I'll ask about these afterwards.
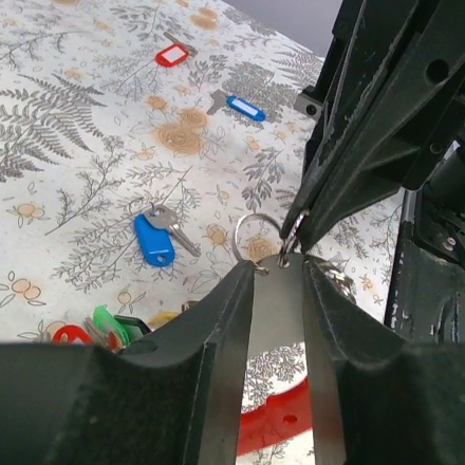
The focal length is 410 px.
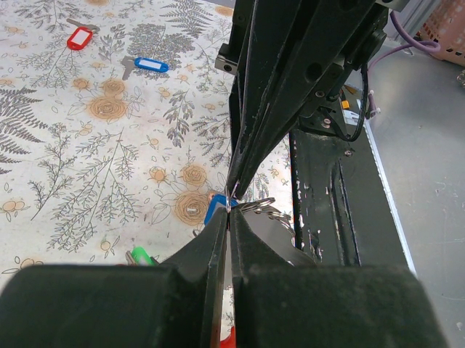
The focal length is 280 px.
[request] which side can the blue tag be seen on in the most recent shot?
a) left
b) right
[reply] a)
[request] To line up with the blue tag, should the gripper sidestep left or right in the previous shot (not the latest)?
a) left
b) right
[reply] a)
